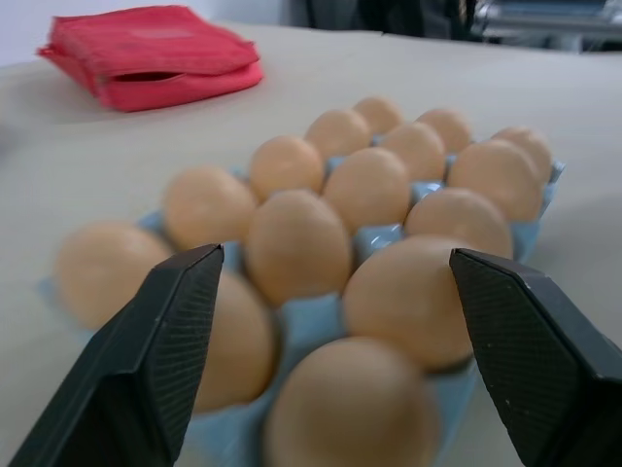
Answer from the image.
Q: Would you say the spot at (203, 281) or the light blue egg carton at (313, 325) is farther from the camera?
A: The light blue egg carton at (313, 325).
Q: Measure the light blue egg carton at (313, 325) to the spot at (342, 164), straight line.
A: 3.2 inches.
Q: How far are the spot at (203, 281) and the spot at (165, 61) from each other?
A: 15.2 inches.
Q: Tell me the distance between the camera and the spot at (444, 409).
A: 3.5 inches.
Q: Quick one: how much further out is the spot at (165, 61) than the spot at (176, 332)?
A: 13.0 inches.
